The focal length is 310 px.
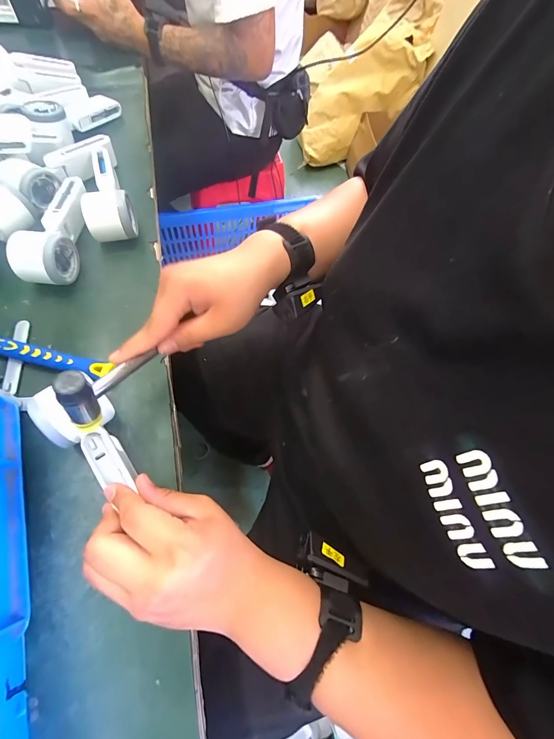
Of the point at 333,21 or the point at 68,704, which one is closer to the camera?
the point at 68,704

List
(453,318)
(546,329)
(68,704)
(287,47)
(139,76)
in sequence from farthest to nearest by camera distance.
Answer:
(287,47), (139,76), (68,704), (453,318), (546,329)

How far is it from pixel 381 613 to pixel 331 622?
0.066 meters

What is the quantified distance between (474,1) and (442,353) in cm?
177.6

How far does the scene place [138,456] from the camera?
31.4 centimetres

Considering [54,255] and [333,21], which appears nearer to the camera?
[54,255]

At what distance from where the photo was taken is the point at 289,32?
2.285 feet

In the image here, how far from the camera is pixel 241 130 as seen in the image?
0.827 m

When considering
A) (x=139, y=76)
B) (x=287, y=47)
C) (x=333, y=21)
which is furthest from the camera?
(x=333, y=21)

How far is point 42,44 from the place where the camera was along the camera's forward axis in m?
0.667

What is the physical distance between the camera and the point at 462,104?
218 mm

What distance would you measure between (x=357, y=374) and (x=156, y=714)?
315 millimetres

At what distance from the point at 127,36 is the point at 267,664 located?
1.040 metres

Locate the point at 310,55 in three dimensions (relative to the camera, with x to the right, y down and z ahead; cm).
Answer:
(19.2, -189.0, 189.2)

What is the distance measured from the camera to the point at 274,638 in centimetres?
23.7

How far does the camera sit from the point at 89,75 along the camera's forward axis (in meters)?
0.588

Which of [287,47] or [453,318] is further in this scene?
[287,47]

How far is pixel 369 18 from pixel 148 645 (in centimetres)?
271.3

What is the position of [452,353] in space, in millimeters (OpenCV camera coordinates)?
(115, -11, 214)

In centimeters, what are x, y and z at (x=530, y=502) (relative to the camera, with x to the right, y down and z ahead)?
(13.5, 7.1, 17.6)

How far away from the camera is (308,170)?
164.1 centimetres

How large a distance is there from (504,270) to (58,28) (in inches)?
40.42

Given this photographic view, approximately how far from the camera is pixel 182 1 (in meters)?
0.760
